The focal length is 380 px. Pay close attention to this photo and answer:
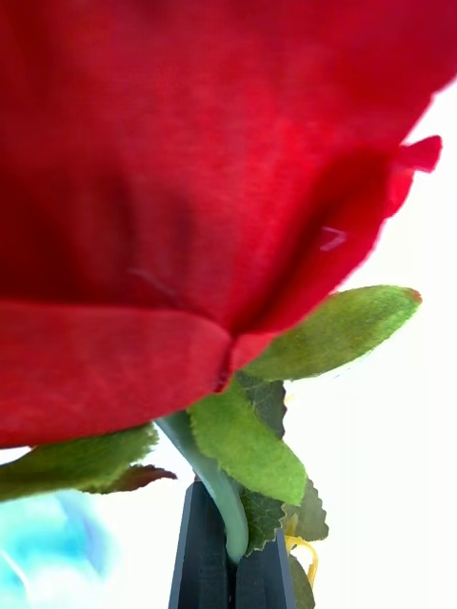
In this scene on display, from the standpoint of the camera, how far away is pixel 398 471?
119 mm

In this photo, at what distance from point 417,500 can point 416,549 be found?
0.019 meters

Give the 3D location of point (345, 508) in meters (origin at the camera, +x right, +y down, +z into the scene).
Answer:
(0.041, 0.068, 0.124)

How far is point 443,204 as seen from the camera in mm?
101

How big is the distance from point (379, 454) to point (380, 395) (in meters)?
0.020

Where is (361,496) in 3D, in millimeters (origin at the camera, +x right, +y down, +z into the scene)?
(45, 63, 122)

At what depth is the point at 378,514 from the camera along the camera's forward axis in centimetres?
12.3

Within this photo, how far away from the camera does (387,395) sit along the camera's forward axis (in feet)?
0.374

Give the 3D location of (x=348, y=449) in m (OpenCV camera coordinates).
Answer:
(0.041, 0.047, 0.121)

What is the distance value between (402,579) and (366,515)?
0.092 ft

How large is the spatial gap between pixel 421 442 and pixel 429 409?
11mm

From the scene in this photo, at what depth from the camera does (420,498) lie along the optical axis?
0.119m

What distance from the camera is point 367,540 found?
4.93 inches

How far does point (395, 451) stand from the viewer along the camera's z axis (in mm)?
117

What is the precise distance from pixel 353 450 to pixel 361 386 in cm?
2.3

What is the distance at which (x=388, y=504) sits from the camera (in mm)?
122

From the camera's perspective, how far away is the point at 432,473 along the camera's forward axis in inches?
4.61

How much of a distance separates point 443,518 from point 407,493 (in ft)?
0.046
